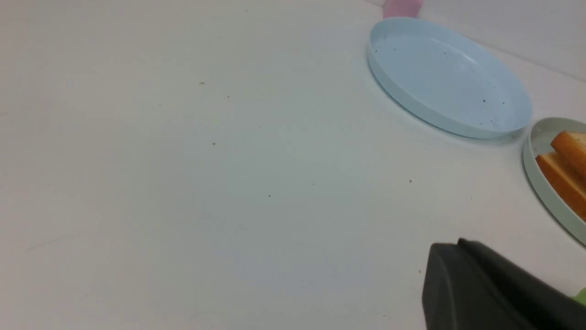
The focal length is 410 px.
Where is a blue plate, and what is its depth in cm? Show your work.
Pixel: (447, 78)
Edges: (369, 39), (529, 123)
Apparent size = sqrt((529 - 369)**2 + (123 - 39)**2) = 181 px
True size ~ 18.3 cm
Depth = focal length * true size / apparent size = 410 * 18.3 / 181 = 41.5 cm
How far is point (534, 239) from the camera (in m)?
0.326
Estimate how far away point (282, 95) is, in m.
0.352
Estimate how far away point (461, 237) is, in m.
0.302
